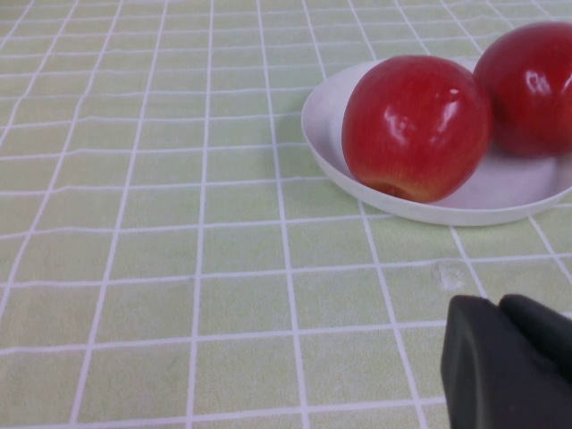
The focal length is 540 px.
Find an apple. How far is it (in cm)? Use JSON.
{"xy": [417, 124], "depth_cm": 27.7}
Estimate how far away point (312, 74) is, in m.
0.454
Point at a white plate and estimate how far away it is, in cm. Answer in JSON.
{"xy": [509, 188], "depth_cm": 33.3}
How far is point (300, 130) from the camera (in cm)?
39.1
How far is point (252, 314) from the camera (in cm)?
26.8
